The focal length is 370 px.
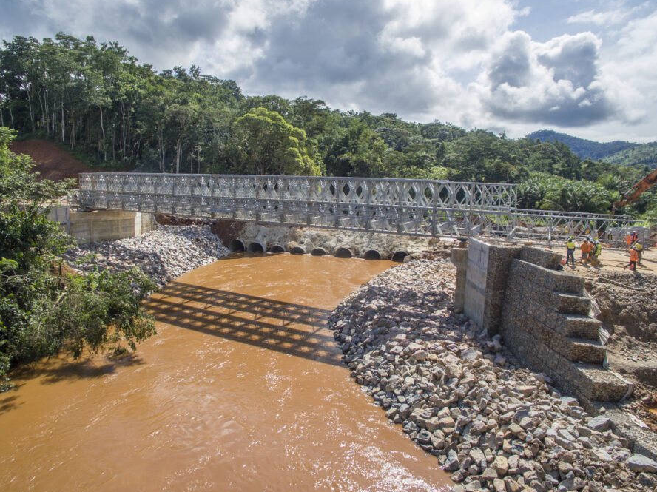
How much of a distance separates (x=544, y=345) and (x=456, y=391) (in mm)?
3011

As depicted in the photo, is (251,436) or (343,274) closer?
(251,436)

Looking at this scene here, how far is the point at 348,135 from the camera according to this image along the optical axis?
4933 cm

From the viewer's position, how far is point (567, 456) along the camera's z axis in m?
7.66

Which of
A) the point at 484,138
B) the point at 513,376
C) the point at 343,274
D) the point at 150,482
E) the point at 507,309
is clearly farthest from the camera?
the point at 484,138

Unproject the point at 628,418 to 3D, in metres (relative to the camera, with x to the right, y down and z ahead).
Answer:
(6.77, 3.87, 8.44)

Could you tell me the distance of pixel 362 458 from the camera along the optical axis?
9.27 metres

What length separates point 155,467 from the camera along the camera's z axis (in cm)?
906

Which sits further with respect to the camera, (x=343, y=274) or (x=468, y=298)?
(x=343, y=274)

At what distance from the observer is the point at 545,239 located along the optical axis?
73.1 ft

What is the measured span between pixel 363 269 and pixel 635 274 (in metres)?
15.5

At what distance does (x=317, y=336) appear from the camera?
16.0m

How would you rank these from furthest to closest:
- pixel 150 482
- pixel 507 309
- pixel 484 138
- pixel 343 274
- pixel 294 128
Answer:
pixel 484 138 > pixel 294 128 > pixel 343 274 > pixel 507 309 > pixel 150 482

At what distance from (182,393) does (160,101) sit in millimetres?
40658

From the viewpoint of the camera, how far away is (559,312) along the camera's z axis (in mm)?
10269

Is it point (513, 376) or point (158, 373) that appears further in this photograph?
point (158, 373)

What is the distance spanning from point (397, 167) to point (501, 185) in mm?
33249

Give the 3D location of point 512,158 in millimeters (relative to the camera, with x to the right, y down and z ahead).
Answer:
(28950, -13799, 57532)

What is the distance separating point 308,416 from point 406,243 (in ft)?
69.1

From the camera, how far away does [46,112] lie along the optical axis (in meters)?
49.0

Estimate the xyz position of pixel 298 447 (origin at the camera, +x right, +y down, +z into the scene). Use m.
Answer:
(-0.76, 5.15, 9.66)

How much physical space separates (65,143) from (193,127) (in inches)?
783

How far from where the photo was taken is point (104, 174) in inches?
1072
